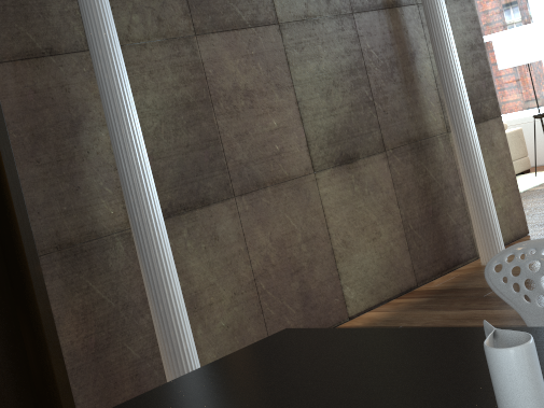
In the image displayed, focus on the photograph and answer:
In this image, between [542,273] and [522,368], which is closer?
[522,368]

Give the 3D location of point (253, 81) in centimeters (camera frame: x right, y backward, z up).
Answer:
(-12, -598, 77)

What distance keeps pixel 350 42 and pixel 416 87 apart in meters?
0.74

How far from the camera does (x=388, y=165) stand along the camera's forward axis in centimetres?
678

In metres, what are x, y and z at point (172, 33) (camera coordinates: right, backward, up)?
(-0.58, -5.58, 1.00)

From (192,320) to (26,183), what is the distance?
1.27 meters

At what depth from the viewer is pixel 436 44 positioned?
22.8 feet

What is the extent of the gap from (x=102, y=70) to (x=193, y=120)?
84 cm

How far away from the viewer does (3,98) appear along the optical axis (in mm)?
4799

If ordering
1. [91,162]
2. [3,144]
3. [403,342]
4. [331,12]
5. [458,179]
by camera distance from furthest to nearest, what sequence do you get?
[458,179] > [331,12] > [91,162] > [3,144] > [403,342]

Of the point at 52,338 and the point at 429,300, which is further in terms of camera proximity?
the point at 429,300

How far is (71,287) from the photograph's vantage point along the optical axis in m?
4.96

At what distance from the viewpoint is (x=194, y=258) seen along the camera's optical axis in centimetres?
552

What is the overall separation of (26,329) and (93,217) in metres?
0.67

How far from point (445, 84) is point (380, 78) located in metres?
0.51

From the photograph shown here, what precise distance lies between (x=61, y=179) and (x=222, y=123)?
118 cm

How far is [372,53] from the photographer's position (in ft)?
22.3

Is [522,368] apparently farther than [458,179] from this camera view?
No

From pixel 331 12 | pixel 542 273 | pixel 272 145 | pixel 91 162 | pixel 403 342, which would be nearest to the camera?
pixel 403 342

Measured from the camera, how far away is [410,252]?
270 inches

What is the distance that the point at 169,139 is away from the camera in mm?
5487

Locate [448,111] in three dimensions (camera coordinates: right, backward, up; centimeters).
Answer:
(130, -702, 68)

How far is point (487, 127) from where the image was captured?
7.66 m
